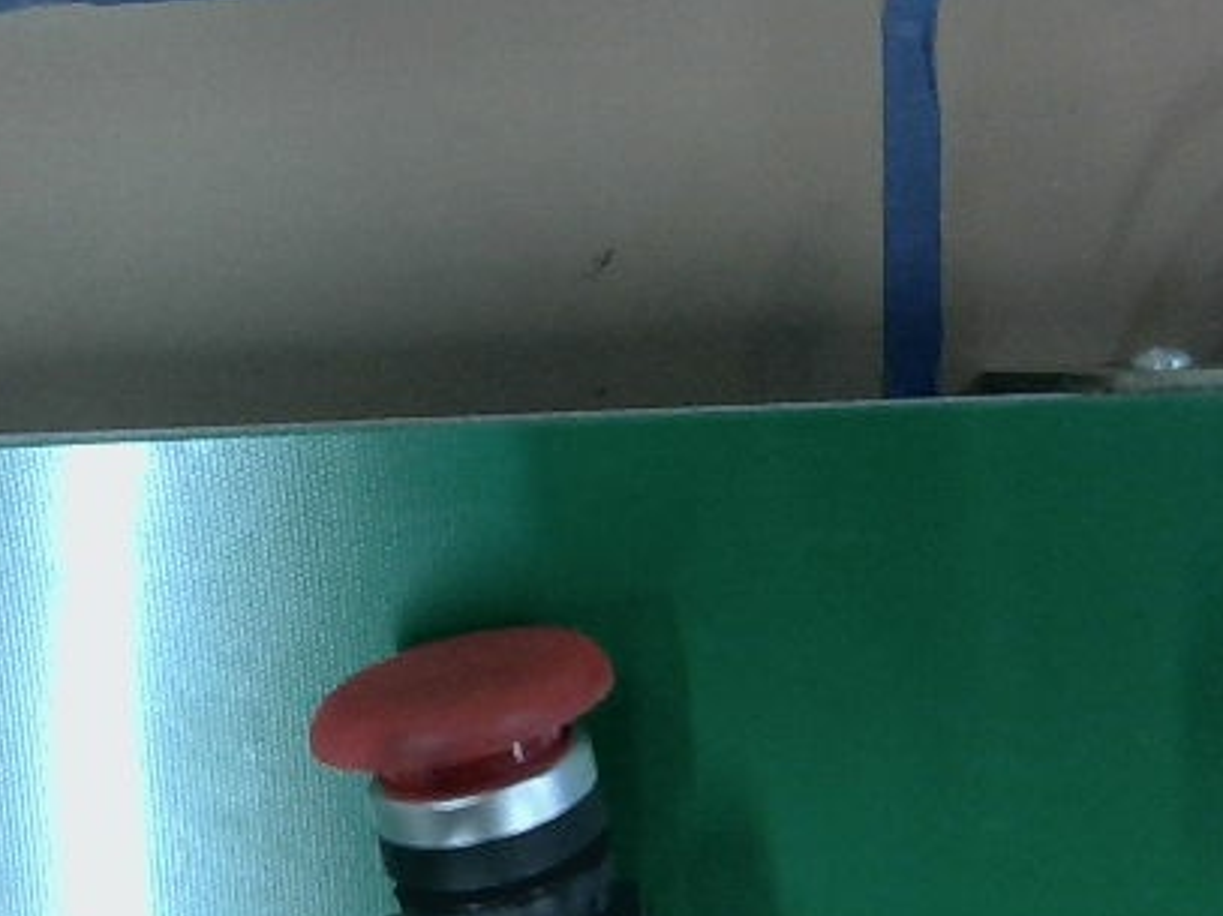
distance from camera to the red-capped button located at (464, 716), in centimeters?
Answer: 17.6 centimeters
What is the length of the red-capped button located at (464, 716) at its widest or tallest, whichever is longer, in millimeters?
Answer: 40 millimeters
